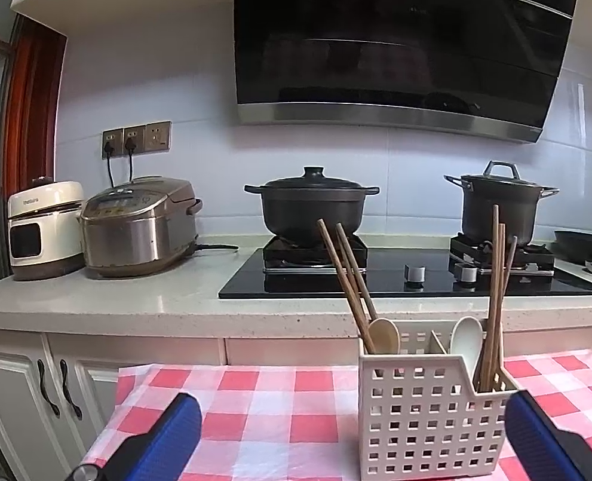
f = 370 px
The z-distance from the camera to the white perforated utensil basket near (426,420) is 27.3 cm.
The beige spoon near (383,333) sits 30.3 cm from the camera.
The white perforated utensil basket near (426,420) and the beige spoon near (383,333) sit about 8.6 cm from each other.
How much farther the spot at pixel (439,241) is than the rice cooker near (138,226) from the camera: 30.6 cm.
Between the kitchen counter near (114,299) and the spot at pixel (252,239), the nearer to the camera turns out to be the kitchen counter near (114,299).
